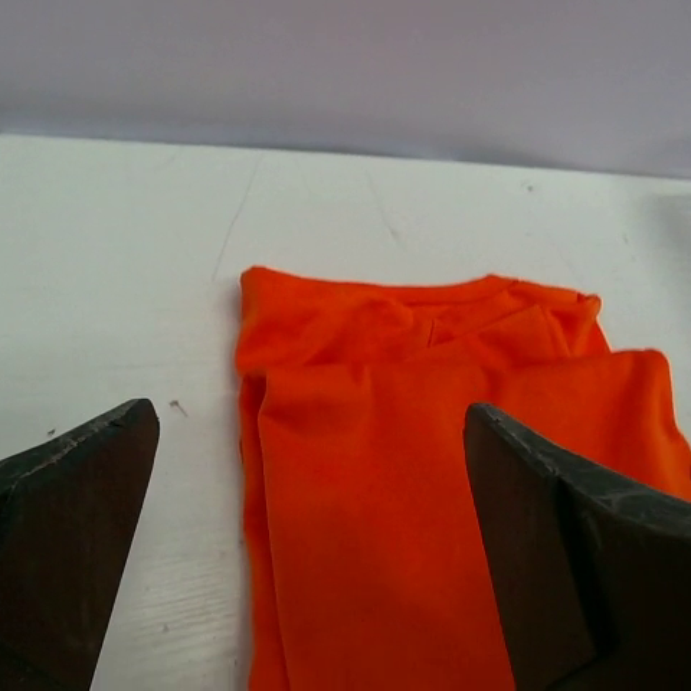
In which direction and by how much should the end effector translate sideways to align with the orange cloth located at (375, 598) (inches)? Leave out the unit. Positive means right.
+0.9
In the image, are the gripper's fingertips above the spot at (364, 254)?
no
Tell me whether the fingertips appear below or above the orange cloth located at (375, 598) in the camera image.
above
